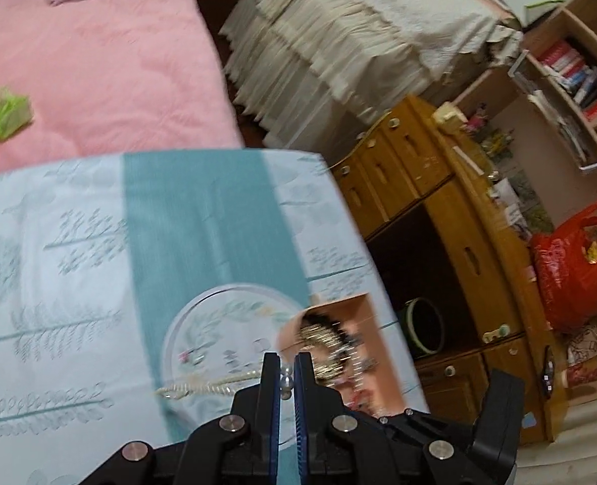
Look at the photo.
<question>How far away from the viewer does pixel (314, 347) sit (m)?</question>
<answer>It's roughly 0.380 meters from the lens.</answer>
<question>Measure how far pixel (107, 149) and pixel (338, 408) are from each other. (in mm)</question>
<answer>They're about 636 millimeters apart.</answer>
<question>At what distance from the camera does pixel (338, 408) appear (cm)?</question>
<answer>Looks like 8.8 centimeters.</answer>
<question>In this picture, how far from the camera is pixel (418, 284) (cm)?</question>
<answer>That's 132.8 centimeters.</answer>
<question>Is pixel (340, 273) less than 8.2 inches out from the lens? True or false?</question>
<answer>False</answer>
